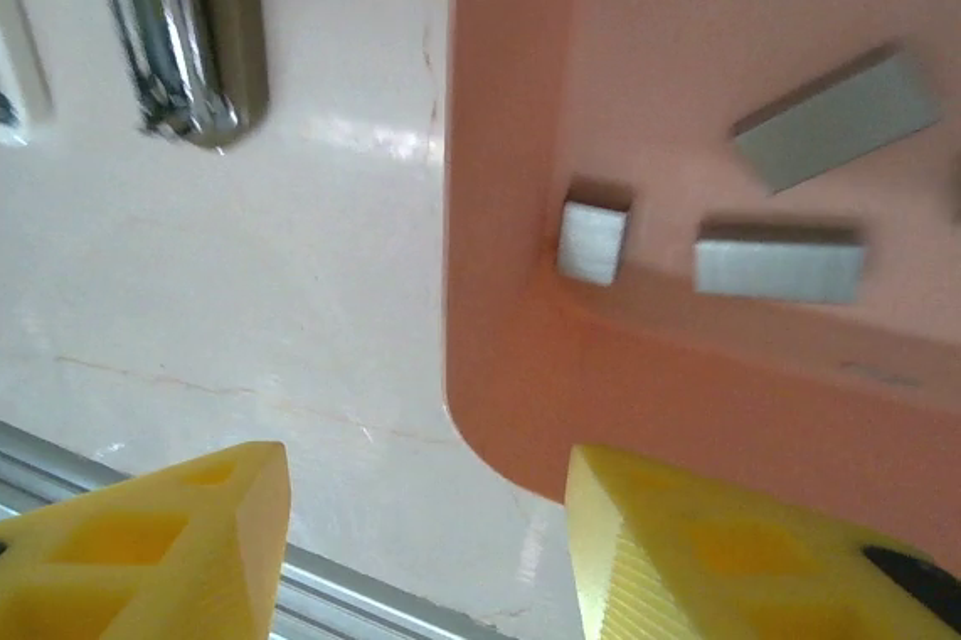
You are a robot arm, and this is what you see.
shift to point the fingers at the grey bar at (869, 105): right 0.065 meters, up 0.046 meters
sensor-to-grey bar at (869, 105) distance: 0.097 meters
